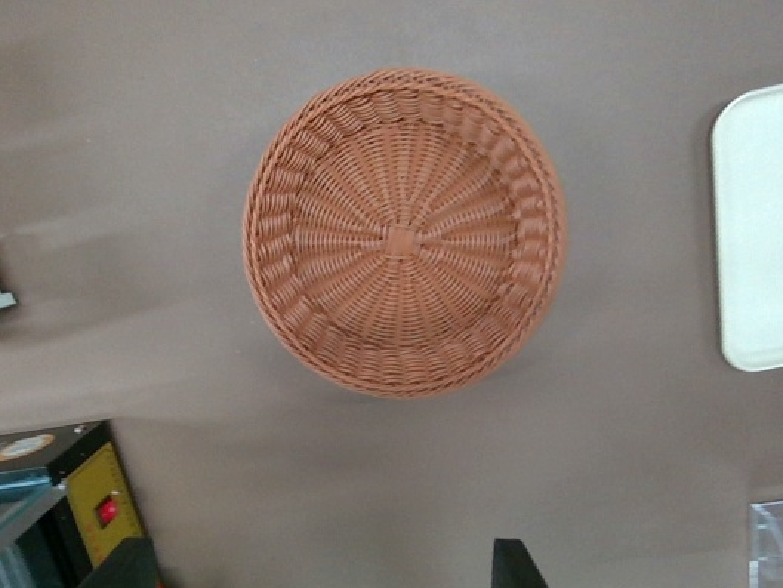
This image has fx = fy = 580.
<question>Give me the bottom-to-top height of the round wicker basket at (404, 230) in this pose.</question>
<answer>~6.0 cm</answer>
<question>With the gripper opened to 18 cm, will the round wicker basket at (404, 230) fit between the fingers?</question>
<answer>no</answer>
